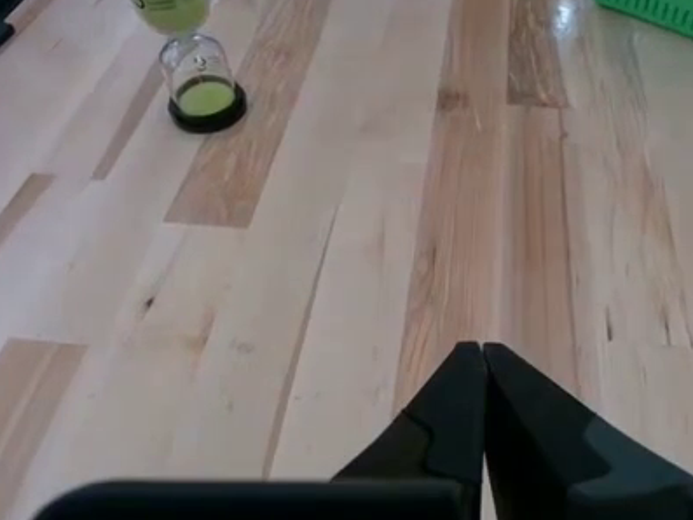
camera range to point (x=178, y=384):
25.3 cm.
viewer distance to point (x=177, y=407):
24.7 cm.
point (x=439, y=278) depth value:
27.2 cm.
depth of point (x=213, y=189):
32.3 cm.
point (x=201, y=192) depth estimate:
32.2 cm.
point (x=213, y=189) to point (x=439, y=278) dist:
13.5 cm.
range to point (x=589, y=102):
33.9 cm.
